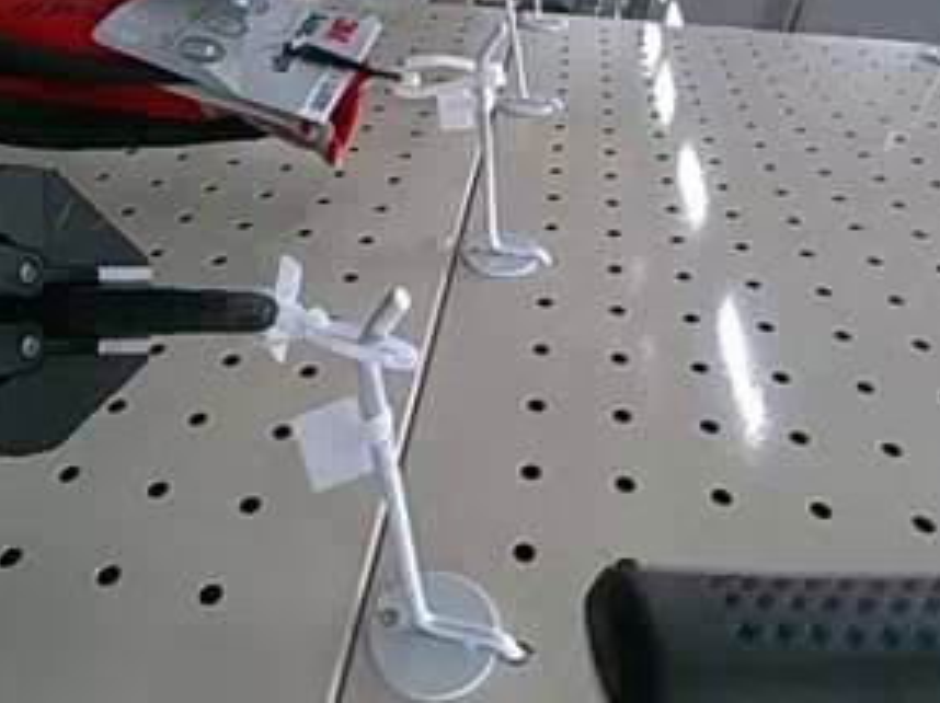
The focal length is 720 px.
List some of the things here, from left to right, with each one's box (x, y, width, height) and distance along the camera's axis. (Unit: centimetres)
- white pegboard hook: [273, 256, 256, 444], 17.6 cm
- white pegboard hook: [394, 26, 161, 250], 27.2 cm

